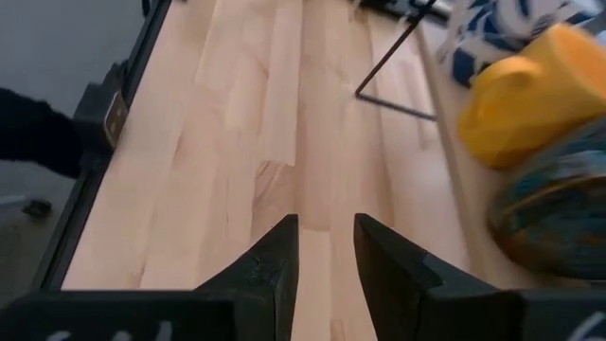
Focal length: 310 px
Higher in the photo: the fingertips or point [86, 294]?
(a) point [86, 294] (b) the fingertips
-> (b)
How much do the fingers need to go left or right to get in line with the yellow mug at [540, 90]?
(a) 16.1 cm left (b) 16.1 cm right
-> (b)
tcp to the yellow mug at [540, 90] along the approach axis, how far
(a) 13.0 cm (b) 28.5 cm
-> (a)
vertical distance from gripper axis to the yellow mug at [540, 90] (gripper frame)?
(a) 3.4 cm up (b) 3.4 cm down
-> (a)
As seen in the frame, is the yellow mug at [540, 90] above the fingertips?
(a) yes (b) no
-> (a)
